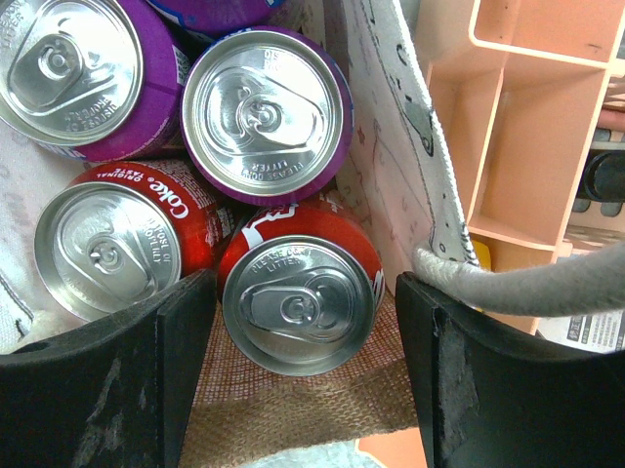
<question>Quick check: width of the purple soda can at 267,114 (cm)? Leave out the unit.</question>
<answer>5.8</answer>
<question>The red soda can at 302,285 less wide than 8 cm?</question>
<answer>Yes</answer>
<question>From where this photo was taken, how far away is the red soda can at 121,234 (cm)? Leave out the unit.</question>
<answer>13.2</answer>
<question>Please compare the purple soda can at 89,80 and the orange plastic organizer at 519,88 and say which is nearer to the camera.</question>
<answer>purple soda can</answer>
